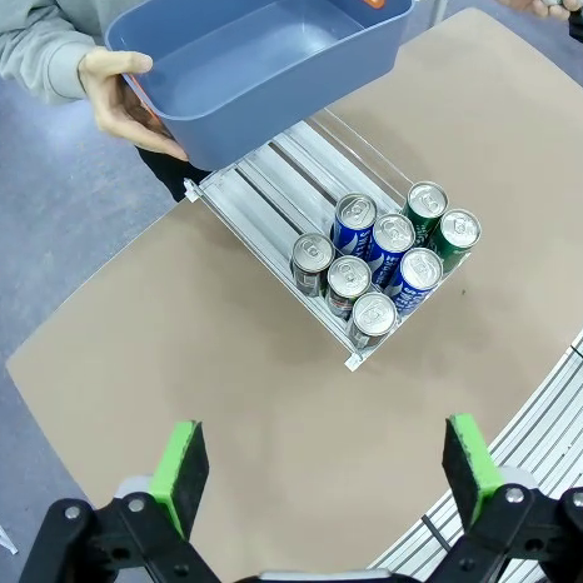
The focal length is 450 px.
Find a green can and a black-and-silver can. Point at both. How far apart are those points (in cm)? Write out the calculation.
Green can: pixel (458, 232), depth ~ 53.3 cm
Black-and-silver can: pixel (314, 252), depth ~ 53.9 cm
Gap across the image ~ 17.8 cm
Depth gap = 53.9 - 53.3 = 0.6 cm
Total distance = sqrt(gap across the image**2 + depth gap**2) = sqrt(17.8**2 + 0.6**2) = 17.8 cm
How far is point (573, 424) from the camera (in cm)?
73.5
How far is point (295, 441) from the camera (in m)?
0.592
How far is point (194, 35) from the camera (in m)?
0.473
